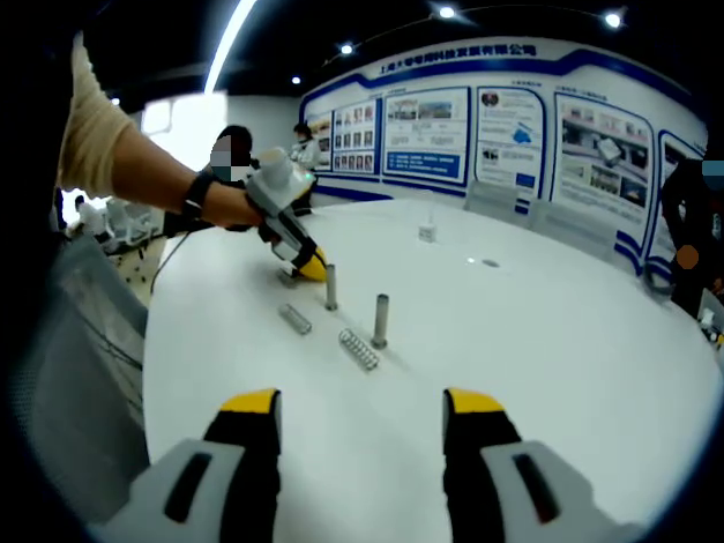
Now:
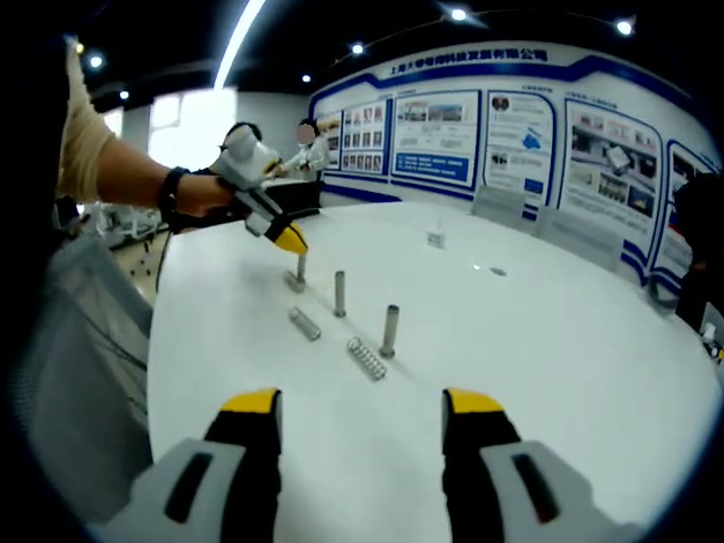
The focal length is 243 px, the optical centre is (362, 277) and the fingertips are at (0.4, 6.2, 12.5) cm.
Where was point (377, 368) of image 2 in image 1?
[369, 358]
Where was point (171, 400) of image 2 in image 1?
[168, 398]
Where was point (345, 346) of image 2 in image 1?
[337, 338]
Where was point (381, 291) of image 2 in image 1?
[374, 285]
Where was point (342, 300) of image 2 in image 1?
[333, 294]
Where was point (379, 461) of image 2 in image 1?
[376, 454]
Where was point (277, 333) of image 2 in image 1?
[269, 329]
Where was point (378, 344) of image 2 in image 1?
[369, 335]
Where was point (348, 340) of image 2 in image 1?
[339, 332]
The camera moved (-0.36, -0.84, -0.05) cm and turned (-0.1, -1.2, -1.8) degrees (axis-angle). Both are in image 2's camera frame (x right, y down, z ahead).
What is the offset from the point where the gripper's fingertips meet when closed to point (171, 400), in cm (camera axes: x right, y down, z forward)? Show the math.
Same point in image 1: (168, 398)
Lens distortion: too large to triangulate
Depth: about 15.2 cm
Right of the camera: about -17.8 cm
Down from the camera: about 11.4 cm
Offset = (right, down, depth) - fingertips = (-17.8, 11.4, 15.2) - (0.4, 6.2, 12.5) = (-18.2, 5.2, 2.7) cm
Between the fingers? no
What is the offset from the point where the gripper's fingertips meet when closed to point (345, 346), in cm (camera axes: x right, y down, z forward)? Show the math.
Same point in image 1: (337, 338)
Lens distortion: small
Corrected for the turn = (337, 338) rotated by (0.1, 1.2, 1.8) degrees = (340, 337)
Parallax in y = 337 - 346 = -9 px, too small to triangulate
Depth: about 25.3 cm
Right of the camera = (x - centre x) * depth / focal length = (345 - 362) * 25.3 / 243 = -1.8 cm
Down from the camera = (y - centre y) * depth / focal length = (346 - 277) * 25.3 / 243 = 7.2 cm
Offset = (right, down, depth) - fingertips = (-1.8, 7.2, 25.3) - (0.4, 6.2, 12.5) = (-2.2, 1.0, 12.8) cm
Between the fingers? no
